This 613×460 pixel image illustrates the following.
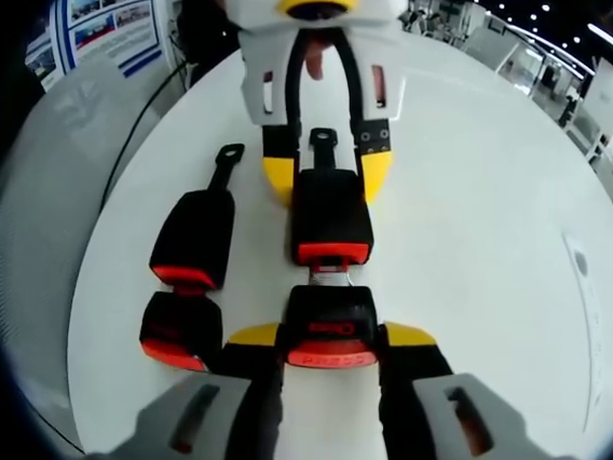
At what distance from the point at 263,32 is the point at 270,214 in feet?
0.429

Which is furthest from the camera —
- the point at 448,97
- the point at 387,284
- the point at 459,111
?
the point at 448,97

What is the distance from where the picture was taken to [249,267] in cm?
15.5

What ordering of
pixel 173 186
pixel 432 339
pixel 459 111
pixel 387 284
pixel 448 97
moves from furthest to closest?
pixel 448 97 → pixel 459 111 → pixel 173 186 → pixel 387 284 → pixel 432 339

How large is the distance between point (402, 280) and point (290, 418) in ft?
0.385

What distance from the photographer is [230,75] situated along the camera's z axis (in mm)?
372

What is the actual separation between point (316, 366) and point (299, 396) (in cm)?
2.7

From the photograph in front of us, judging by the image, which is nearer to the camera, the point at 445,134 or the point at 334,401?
the point at 334,401

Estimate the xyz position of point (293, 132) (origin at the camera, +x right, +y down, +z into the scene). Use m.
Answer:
(-0.009, -0.061, 0.134)

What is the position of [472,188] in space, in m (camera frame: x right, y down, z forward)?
(0.174, -0.043, 0.192)

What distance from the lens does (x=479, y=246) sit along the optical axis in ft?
0.510

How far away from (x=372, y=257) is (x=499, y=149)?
291 mm

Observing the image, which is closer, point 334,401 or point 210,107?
point 334,401

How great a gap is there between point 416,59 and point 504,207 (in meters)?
0.571

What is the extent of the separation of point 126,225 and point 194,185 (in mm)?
86

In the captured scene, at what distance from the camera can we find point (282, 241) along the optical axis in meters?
0.165

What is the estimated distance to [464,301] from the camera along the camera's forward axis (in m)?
0.132

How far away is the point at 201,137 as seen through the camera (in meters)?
0.245

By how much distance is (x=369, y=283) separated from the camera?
0.146m

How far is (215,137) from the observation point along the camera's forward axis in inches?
9.51

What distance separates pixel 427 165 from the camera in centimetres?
20.8

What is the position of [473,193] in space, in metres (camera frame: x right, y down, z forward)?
(0.171, -0.037, 0.187)

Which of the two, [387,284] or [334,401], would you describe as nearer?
[334,401]
